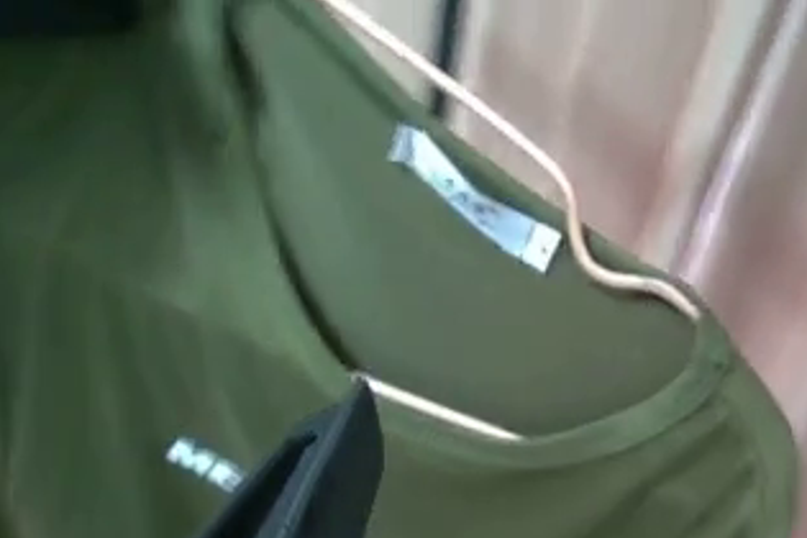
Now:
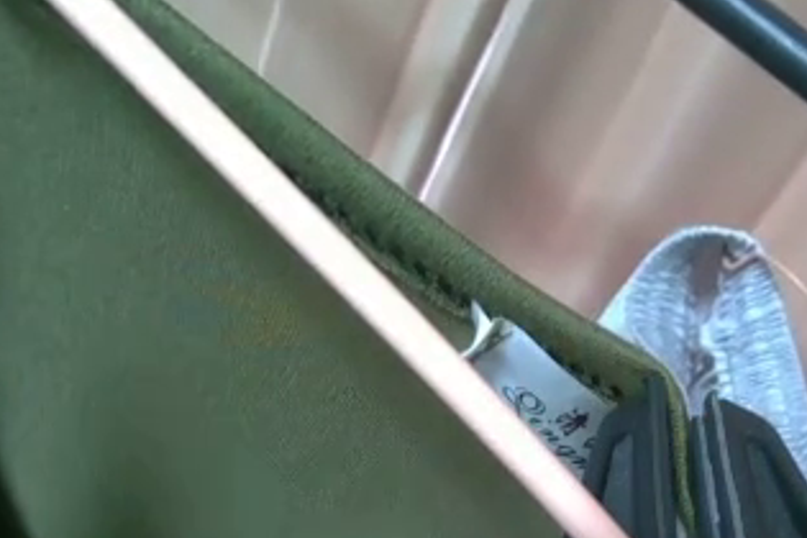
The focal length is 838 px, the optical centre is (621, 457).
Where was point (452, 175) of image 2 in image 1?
[716, 246]
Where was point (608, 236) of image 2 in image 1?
out of view
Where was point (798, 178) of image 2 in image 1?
out of view
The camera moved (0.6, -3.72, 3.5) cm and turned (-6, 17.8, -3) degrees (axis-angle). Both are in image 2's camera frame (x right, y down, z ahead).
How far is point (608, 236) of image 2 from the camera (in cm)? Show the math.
Same point in image 1: out of view, so can't triangulate
Depth ≈ 68.8 cm
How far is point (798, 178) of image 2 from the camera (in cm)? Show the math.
Same point in image 1: out of view, so can't triangulate
Depth ≈ 60.0 cm
